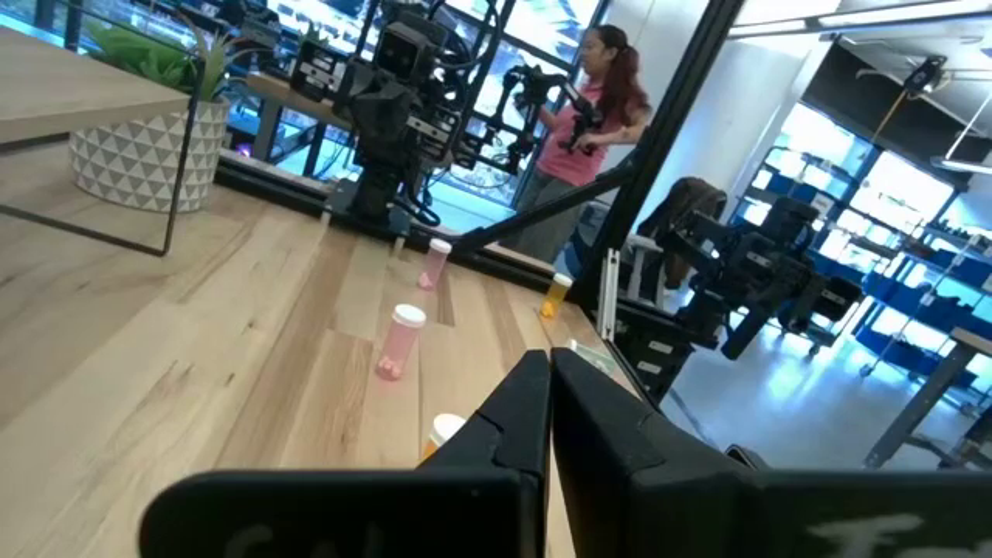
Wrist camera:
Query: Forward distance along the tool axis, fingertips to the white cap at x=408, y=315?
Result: Approx. 11.0 in.
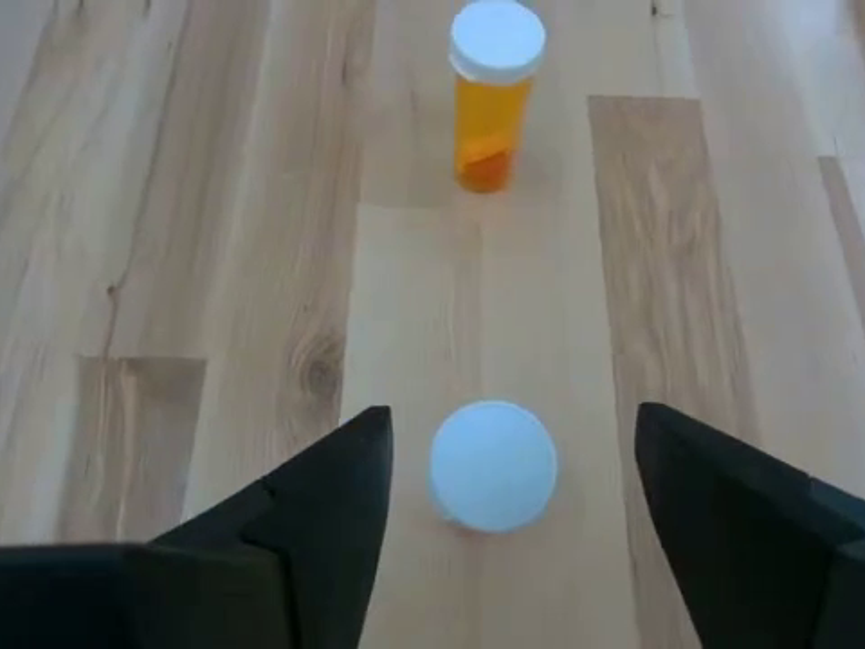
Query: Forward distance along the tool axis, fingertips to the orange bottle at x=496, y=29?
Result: Approx. 3.4 in.
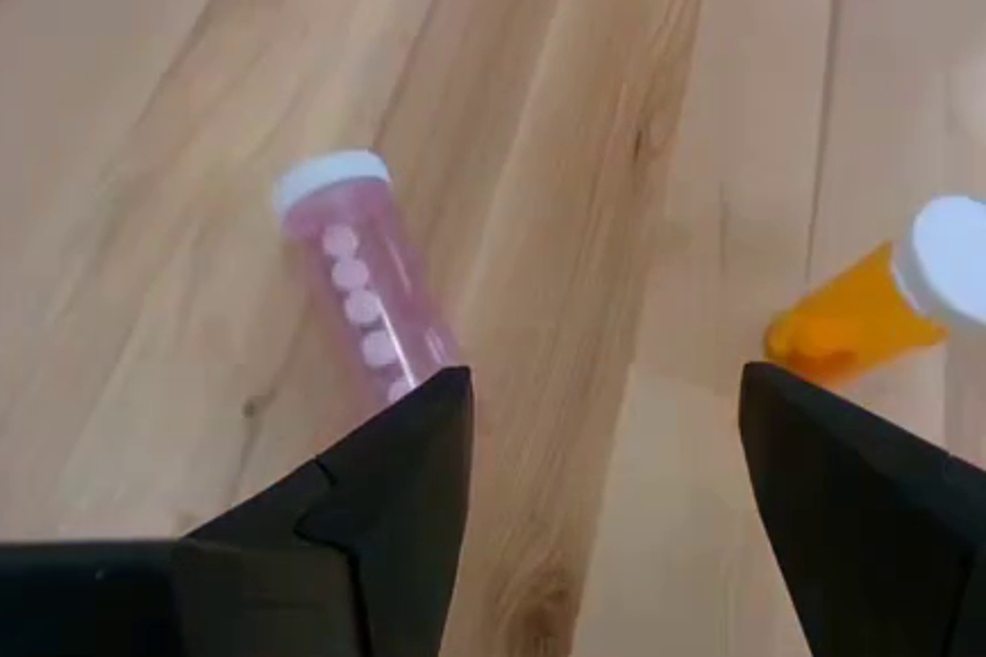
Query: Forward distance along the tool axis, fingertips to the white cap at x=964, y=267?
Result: Approx. 1.3 in.
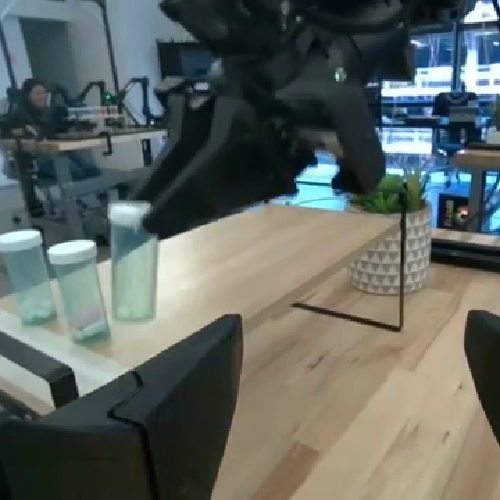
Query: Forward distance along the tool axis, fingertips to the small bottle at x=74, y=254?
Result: Approx. 6.1 in.
